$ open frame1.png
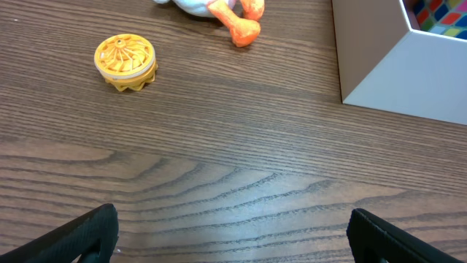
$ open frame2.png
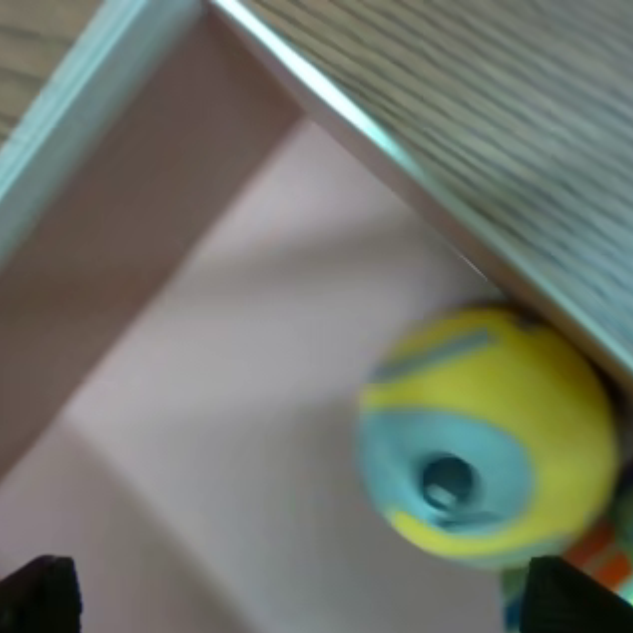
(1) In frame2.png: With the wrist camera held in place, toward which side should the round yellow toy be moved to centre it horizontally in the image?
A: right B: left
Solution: B
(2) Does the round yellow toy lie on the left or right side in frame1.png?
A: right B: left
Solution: B
